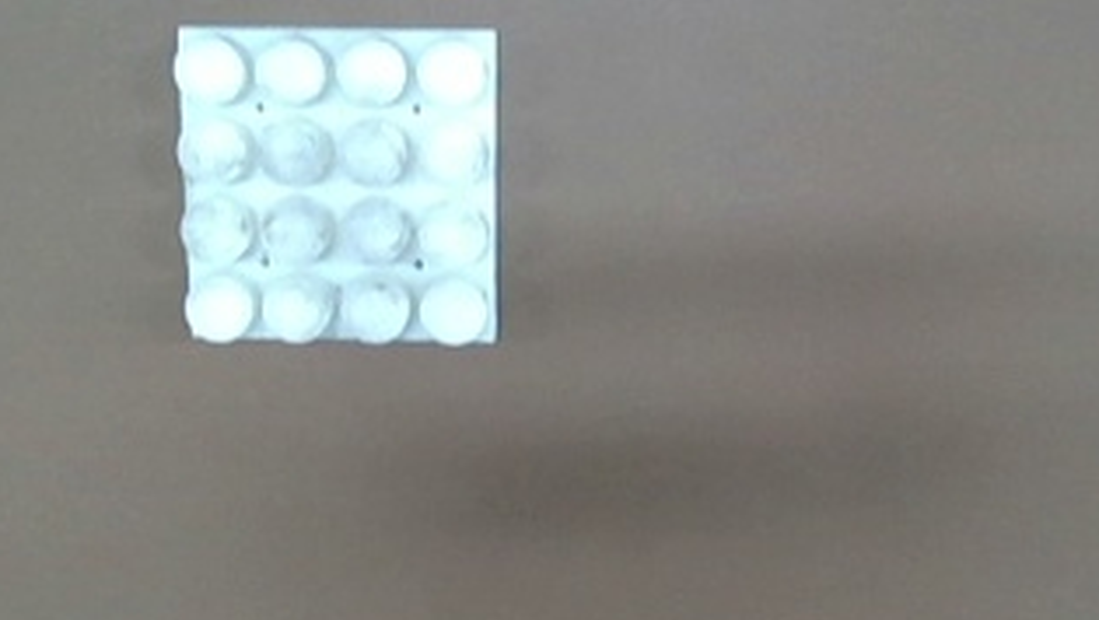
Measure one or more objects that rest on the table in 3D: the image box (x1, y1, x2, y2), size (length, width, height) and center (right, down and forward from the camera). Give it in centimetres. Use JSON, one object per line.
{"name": "white square building block", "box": [175, 25, 497, 347], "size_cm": [12.6, 12.5, 1.8], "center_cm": [-8.5, -4.8, 55.1]}

